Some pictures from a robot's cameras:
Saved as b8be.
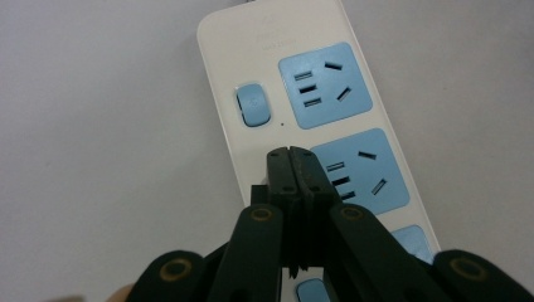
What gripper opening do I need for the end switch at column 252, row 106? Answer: About 0.5 inches.
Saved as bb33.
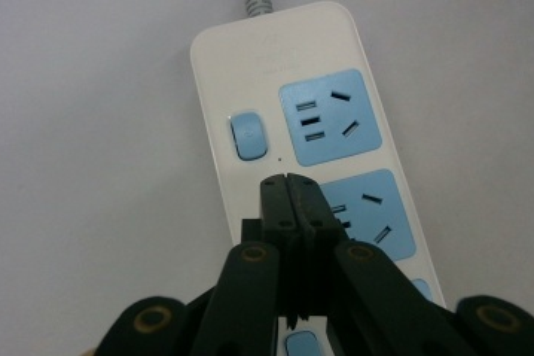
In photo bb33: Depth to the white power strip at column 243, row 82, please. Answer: About 5.2 inches.
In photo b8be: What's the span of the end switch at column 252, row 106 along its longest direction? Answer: About 0.8 inches.
